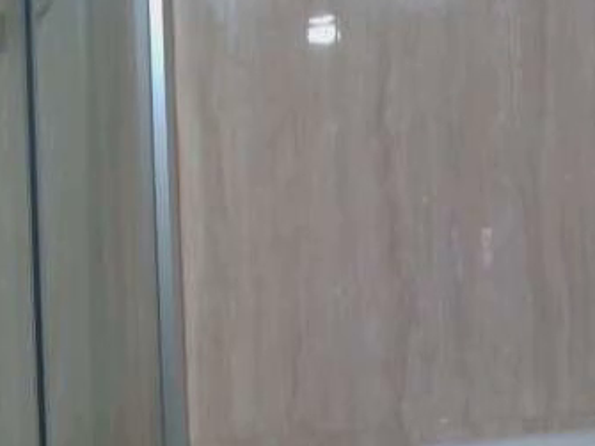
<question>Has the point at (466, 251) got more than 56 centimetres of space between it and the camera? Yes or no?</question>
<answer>yes</answer>
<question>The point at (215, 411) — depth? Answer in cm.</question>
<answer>91.3 centimetres</answer>
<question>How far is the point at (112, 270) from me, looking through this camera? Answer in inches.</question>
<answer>30.1 inches</answer>
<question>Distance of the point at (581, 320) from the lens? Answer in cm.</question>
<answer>89.9 centimetres</answer>
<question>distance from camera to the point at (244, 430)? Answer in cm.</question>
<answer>90.3 centimetres</answer>
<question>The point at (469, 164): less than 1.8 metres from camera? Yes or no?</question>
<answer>yes</answer>
